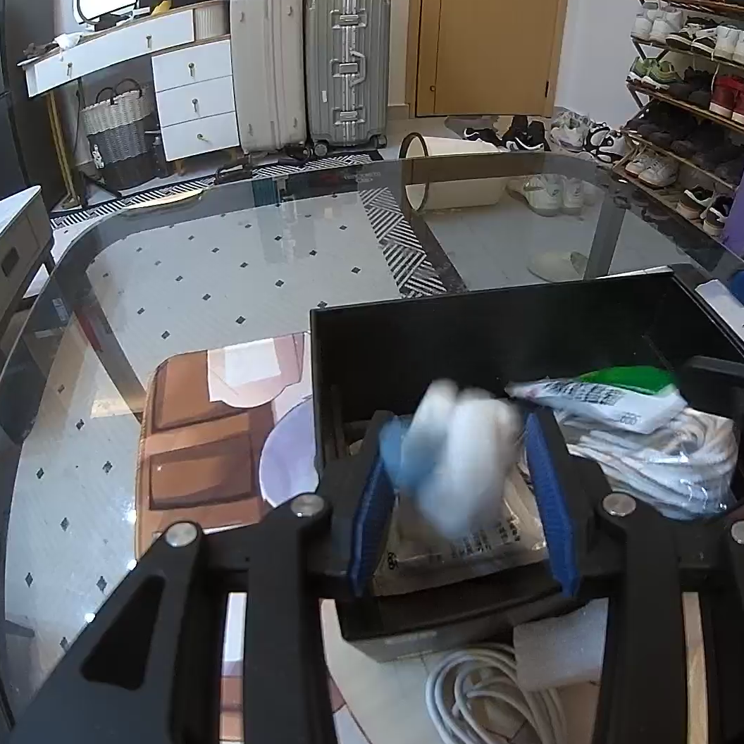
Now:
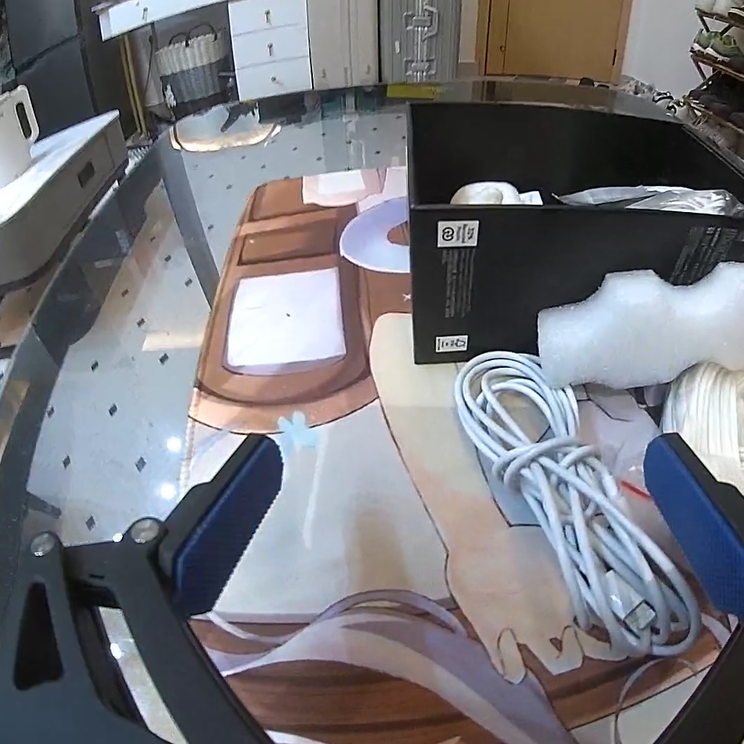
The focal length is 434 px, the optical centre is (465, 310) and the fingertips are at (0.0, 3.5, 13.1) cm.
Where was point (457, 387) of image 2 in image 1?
[428, 694]
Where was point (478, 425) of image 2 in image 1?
[456, 742]
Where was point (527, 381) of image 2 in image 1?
[506, 688]
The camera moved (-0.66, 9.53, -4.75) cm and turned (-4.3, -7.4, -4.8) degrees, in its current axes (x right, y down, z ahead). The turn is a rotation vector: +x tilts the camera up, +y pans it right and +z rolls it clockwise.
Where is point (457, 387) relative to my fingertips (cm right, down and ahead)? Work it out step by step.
Same point in image 1: (428, 694)
Lens distortion: too large to triangulate
Depth ~ 16.3 cm
Right of the camera = (x - centre x) * depth / focal length = (457 - 465) * 16.3 / 434 = -0.3 cm
Down from the camera = (y - centre y) * depth / focal length = (387 - 310) * 16.3 / 434 = 2.9 cm
Offset = (right, down, depth) - fingertips = (-0.3, 2.9, 16.3) - (0.0, 3.5, 13.1) = (-0.3, -0.6, 3.2) cm
Between the fingers? no
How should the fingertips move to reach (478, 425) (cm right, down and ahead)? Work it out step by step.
Same point in image 1: (456, 742)
Lens distortion: too large to triangulate
Depth ~ 14.7 cm
Right of the camera = (x - centre x) * depth / focal length = (478 - 465) * 14.7 / 434 = 0.4 cm
Down from the camera = (y - centre y) * depth / focal length = (425 - 310) * 14.7 / 434 = 3.9 cm
Offset = (right, down, depth) - fingertips = (0.4, 3.9, 14.7) - (0.0, 3.5, 13.1) = (0.4, 0.4, 1.6) cm
Between the fingers? maybe
